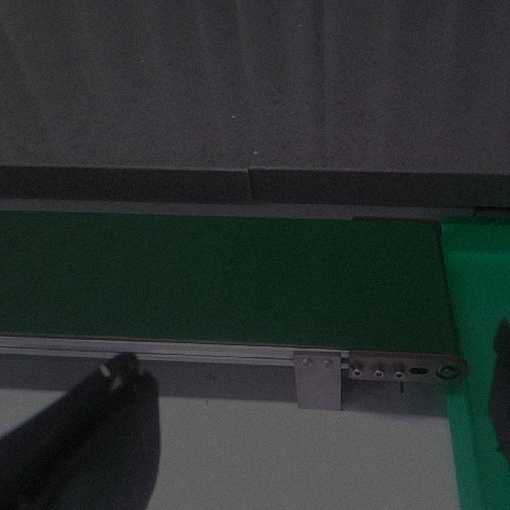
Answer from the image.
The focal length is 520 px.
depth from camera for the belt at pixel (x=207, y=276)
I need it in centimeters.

42.4 cm.

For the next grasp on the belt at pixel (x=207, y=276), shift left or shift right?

Left.

